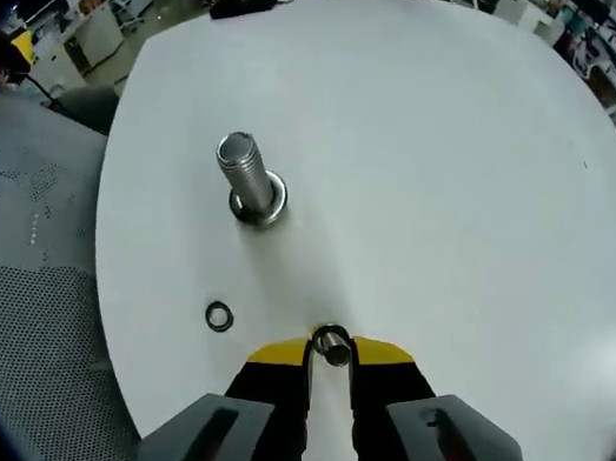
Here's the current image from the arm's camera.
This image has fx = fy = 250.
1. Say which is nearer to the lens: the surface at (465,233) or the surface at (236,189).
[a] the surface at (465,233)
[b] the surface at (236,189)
b
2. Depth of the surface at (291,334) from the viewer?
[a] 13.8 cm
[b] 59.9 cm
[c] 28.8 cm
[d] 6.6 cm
a
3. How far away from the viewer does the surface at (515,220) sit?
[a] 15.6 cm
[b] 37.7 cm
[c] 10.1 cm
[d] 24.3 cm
a
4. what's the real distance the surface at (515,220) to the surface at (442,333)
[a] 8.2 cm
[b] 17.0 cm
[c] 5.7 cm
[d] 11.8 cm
d
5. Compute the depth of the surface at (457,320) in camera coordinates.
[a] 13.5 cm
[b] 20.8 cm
a
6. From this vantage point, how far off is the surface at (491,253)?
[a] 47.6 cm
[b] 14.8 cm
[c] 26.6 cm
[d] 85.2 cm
b
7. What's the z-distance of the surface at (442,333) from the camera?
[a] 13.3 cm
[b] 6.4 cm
a
